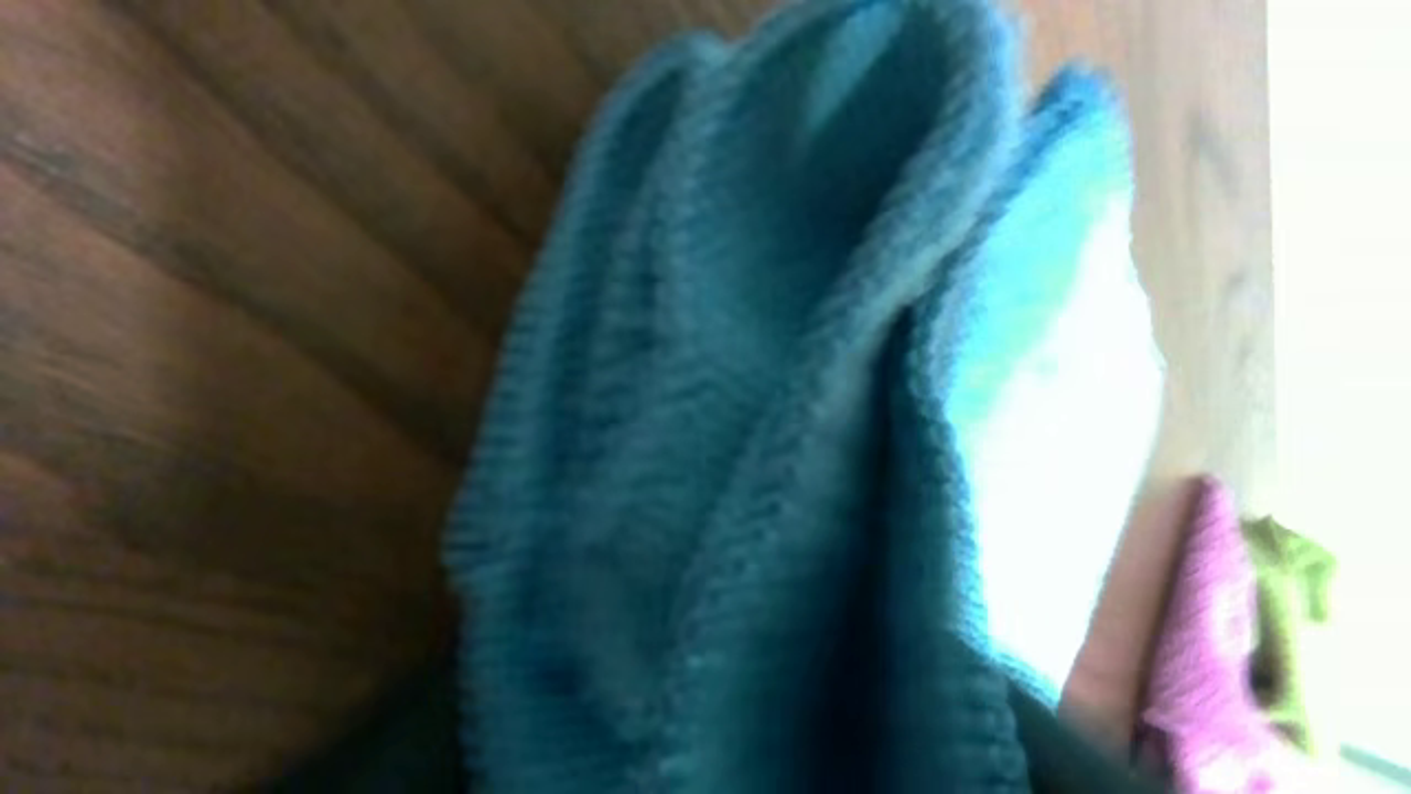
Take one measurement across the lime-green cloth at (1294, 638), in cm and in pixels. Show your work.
Physical size ≈ 13.0 cm
Edges: (1288, 530), (1302, 748)
Apparent size = sqrt((1302 - 1288)^2 + (748 - 530)^2) = 218 px
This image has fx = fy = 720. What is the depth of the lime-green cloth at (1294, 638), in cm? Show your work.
Depth = focal length * physical size / apparent size = 720 * 13.0 / 218 = 42.9 cm
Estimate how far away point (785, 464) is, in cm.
6.6
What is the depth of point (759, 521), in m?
0.065
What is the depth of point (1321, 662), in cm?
43.4
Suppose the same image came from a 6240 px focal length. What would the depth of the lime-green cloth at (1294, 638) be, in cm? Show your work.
Depth = focal length * physical size / apparent size = 6240 * 13.0 / 218 = 372.1 cm
